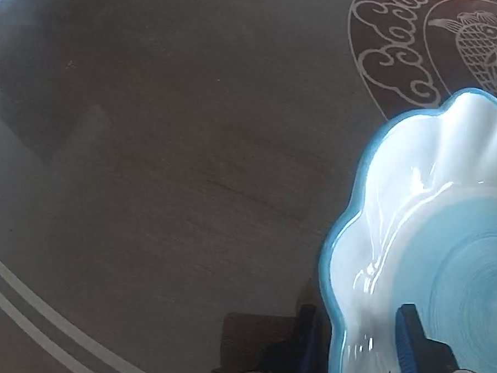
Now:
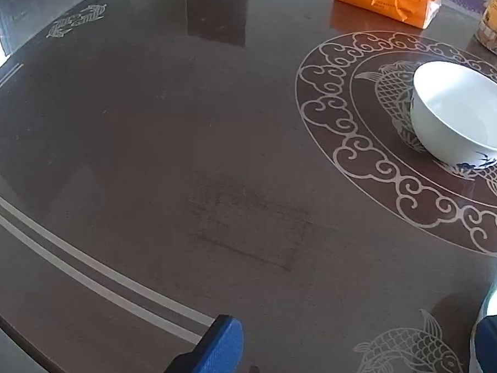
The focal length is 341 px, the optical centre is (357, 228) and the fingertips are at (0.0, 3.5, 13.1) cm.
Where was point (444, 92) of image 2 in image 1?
out of view
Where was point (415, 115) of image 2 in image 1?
out of view
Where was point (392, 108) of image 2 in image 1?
[481, 73]
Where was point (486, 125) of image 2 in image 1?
out of view
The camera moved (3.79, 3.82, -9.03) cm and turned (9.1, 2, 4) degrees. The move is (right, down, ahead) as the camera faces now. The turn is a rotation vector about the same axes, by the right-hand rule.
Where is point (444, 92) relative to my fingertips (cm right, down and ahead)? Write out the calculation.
Match in image 1: out of view, so can't triangulate
Depth by eye ≈ 29.7 cm
Right of the camera ≈ 8.3 cm
Down from the camera ≈ -12.8 cm
From the fingertips = (right, down, depth) - fingertips = (8.3, -12.8, 29.7) - (0.0, 3.5, 13.1) = (8.3, -16.3, 16.6) cm
If I closed now, would that point be between the fingertips? no
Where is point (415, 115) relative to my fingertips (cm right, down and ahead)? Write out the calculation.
Match in image 1: out of view, so can't triangulate
Depth by eye ≈ 26.3 cm
Right of the camera ≈ 4.7 cm
Down from the camera ≈ -9.1 cm
From the fingertips = (right, down, depth) - fingertips = (4.7, -9.1, 26.3) - (0.0, 3.5, 13.1) = (4.7, -12.6, 13.2) cm
If I closed now, would that point be between the fingertips? no
